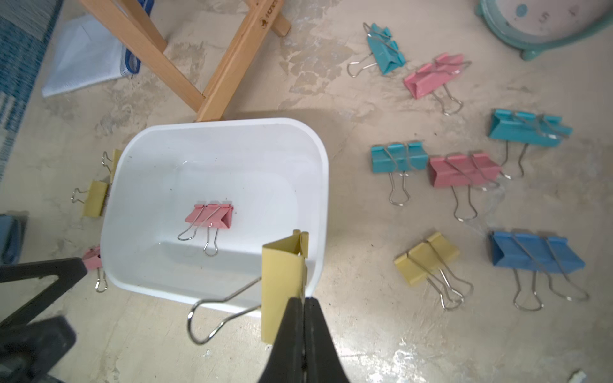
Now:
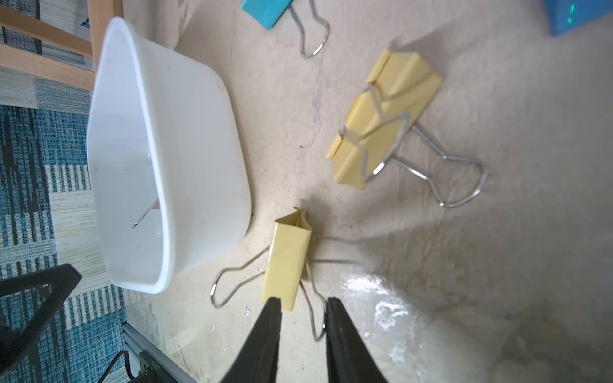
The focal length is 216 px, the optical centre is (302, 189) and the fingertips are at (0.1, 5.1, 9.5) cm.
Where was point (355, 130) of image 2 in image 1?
[413, 256]
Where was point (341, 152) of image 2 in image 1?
[403, 263]
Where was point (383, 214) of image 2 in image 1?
[413, 303]
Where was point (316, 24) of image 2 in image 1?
[402, 191]
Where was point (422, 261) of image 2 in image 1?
[428, 332]
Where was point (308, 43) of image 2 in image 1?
[394, 196]
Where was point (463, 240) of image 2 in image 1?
[448, 326]
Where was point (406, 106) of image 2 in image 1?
[441, 259]
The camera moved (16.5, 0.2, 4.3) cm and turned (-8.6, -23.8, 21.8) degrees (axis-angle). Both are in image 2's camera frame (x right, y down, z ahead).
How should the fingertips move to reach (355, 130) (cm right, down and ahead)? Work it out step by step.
In image 1: (413, 256)
Lens distortion: small
With the camera's turn undone = (413, 256) rotated by (8.6, 23.8, -21.8) degrees = (582, 158)
Parallax in x = 582 - 355 = 227 px
Pixels from centre = 582 - 302 = 280 px
Depth = (focal length * move right - pixels from centre * move ahead) / parallax = (216 * 16.5 - 280 * 4.3) / 227 = (3564 - 1204) / 227 = 2360 / 227 = 10.4 cm
Right of the camera = (x - centre x) * depth / focal length = (355 - 302) * 10.4 / 216 = 2.6 cm
Down from the camera = (y - centre y) * depth / focal length = (130 - 189) * 10.4 / 216 = -2.8 cm
From the fingertips = (right, down, depth) - fingertips = (2.6, -2.8, 10.4) - (0.1, 5.1, 9.5) = (2.5, -7.9, 0.9) cm
Between the fingers? no
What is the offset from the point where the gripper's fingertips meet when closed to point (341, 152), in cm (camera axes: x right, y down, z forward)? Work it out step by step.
In image 1: (403, 263)
Lens distortion: small
With the camera's turn undone = (403, 263) rotated by (8.6, 23.8, -21.8) degrees = (566, 172)
Parallax in x = 566 - 341 = 225 px
Pixels from centre = 566 - 302 = 264 px
Depth = (focal length * move right - pixels from centre * move ahead) / parallax = (216 * 16.5 - 264 * 4.3) / 225 = (3564 - 1135.2) / 225 = 2428.8 / 225 = 10.8 cm
Right of the camera ≈ 2.0 cm
Down from the camera ≈ -1.7 cm
From the fingertips = (right, down, depth) - fingertips = (2.0, -1.7, 10.8) - (0.1, 5.1, 9.5) = (1.9, -6.8, 1.3) cm
Between the fingers? no
